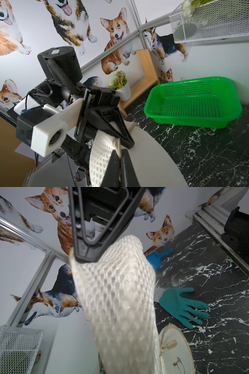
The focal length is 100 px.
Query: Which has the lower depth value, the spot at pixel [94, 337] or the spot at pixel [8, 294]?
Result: The spot at pixel [94, 337]
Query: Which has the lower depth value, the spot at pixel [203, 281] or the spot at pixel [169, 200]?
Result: The spot at pixel [203, 281]
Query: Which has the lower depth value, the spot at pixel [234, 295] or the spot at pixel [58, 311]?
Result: The spot at pixel [234, 295]
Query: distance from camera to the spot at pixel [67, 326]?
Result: Around 56.4 centimetres
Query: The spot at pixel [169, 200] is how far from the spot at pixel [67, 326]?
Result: Around 78.9 centimetres
